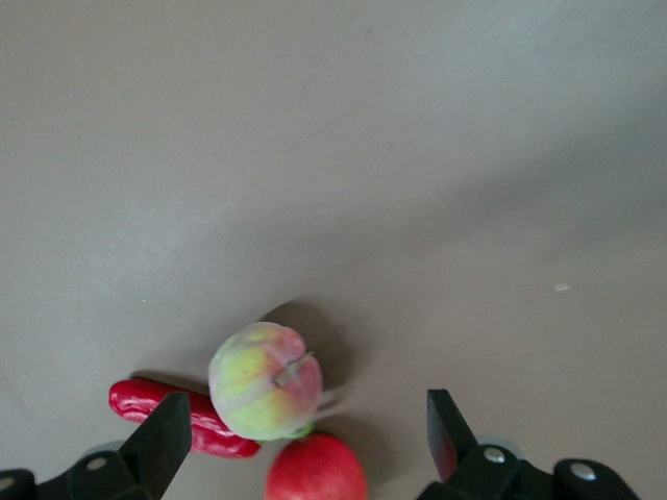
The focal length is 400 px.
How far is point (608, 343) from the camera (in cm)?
27.9
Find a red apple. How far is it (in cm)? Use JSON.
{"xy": [316, 468], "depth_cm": 28.8}
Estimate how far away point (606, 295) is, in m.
0.271
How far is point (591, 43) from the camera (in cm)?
23.6
